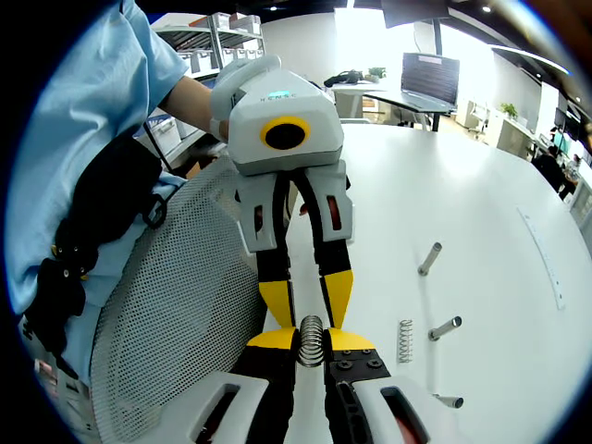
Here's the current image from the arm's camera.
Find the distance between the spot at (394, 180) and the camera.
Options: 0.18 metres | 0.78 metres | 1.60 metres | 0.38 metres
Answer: 0.38 metres
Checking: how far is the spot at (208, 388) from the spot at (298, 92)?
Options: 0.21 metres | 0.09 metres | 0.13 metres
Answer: 0.13 metres
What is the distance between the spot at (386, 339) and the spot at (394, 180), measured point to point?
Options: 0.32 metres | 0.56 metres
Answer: 0.32 metres
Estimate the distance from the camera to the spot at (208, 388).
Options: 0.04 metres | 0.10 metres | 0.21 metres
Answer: 0.04 metres
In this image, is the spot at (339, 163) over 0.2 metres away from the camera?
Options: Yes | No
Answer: No
